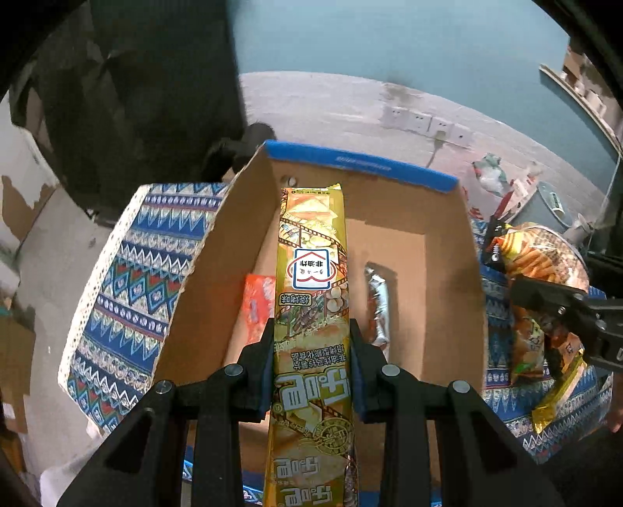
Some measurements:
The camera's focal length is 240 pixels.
Operator: Check if the open cardboard box at column 362, row 164 is closer to camera than the long golden snack pack at column 312, row 312.
Robot: no
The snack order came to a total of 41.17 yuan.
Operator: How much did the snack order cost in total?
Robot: 41.17 yuan
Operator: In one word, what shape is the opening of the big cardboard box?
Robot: Rectangular
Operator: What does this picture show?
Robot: A black gripper holds a packaged snack above an open cardboard box on a patterned cloth, with more packets lying nearby.
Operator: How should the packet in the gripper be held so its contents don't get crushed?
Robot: Grip it gently, without squeezing hard.
